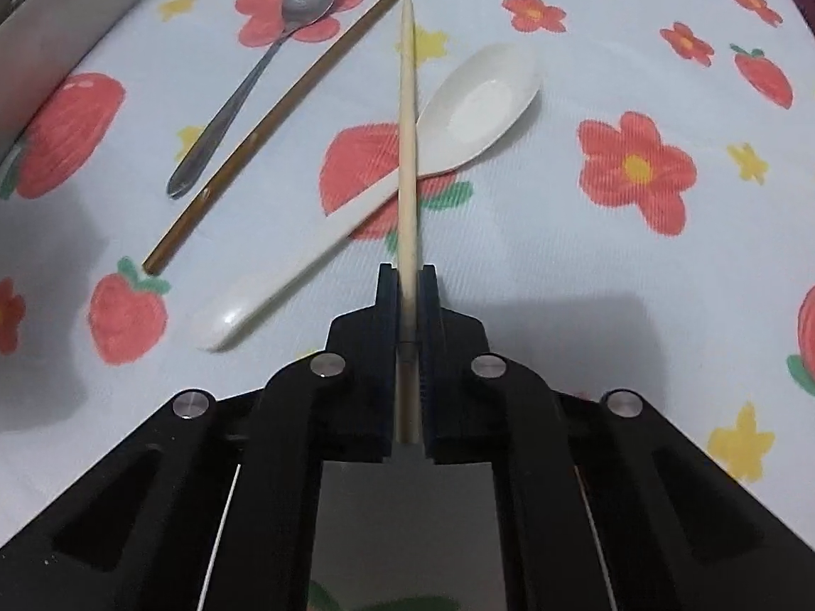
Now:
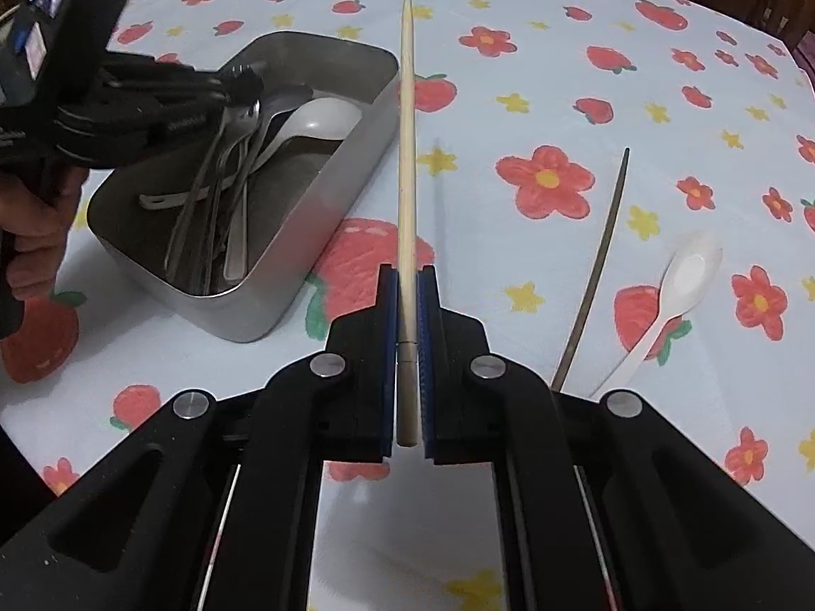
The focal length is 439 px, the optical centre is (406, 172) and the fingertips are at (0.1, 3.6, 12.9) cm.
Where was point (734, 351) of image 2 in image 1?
[568, 246]
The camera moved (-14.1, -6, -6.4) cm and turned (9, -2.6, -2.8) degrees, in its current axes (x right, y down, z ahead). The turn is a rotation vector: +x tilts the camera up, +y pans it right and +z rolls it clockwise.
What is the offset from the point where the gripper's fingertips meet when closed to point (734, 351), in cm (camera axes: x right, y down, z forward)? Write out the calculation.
Match in image 1: (568, 246)
Lens distortion: too large to triangulate
Depth ~ 19.4 cm
Right of the camera ~ 19.9 cm
Down from the camera ~ 10.8 cm
From the fingertips = (right, down, depth) - fingertips = (19.9, 10.8, 19.4) - (0.1, 3.6, 12.9) = (19.8, 7.2, 6.5) cm
Between the fingers? no
